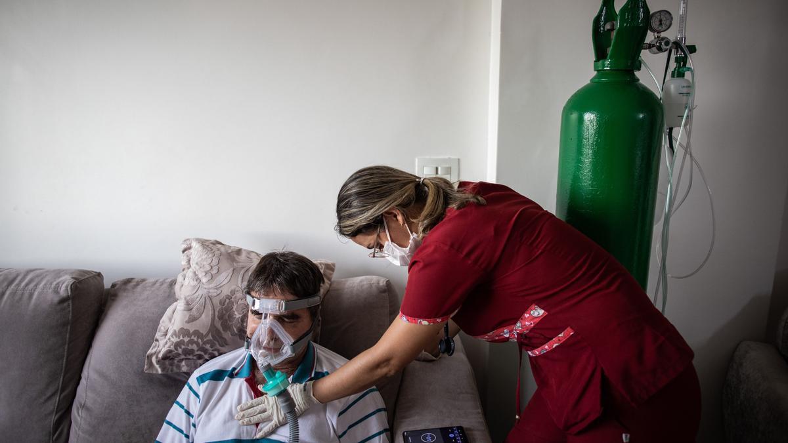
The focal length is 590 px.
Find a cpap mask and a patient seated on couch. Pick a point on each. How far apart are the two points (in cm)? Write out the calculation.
Cpap mask: pixel (274, 332), depth ≈ 146.9 cm
Patient seated on couch: pixel (286, 357), depth ≈ 145.7 cm
Offset in the image plane ≈ 6.7 cm
Depth offset = 146.9 − 145.7 = 1.2 cm
Distance = √(offset in the image plane² + depth offset²) = √(6.7² + 1.2²) = 6.8 cm
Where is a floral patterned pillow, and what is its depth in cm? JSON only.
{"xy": [208, 306], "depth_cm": 170.2}
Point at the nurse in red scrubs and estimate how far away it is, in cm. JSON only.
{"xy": [523, 305], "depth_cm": 128.1}
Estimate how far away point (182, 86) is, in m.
1.993
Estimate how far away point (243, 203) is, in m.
2.076
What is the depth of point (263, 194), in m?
2.068
